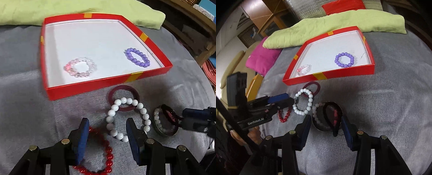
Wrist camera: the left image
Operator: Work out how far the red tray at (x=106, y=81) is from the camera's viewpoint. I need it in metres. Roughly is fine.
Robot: Estimated at 0.16 m.
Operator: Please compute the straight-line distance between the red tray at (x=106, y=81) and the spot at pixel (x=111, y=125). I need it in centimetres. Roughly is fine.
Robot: It's about 6 cm.
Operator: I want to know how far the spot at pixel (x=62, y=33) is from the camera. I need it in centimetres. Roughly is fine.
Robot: Depth: 24 cm.
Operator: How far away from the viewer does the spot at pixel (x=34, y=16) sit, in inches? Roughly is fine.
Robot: The depth is 9 in.
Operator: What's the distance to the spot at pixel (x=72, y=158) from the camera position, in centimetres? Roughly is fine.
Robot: The camera is 6 cm from the spot at pixel (x=72, y=158).
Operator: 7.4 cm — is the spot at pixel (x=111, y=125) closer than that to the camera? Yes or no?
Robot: no
